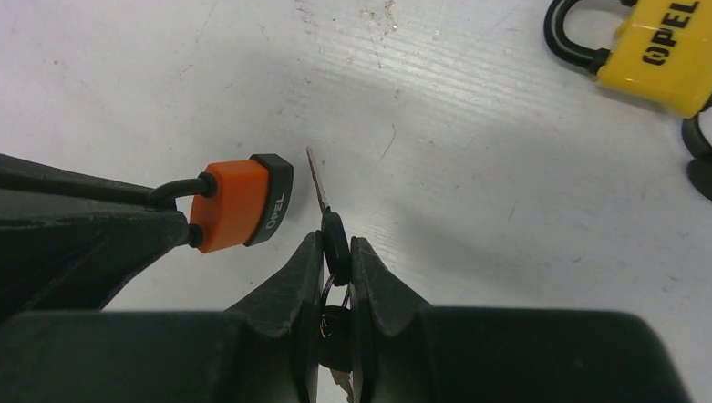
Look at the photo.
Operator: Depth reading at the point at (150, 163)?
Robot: 25.6 cm
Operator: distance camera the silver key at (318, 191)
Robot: 21.5 cm
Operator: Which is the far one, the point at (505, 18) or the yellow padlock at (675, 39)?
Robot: The point at (505, 18)
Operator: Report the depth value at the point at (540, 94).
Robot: 18.0 cm
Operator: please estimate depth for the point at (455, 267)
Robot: 20.5 cm
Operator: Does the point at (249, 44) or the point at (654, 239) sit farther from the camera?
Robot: The point at (249, 44)
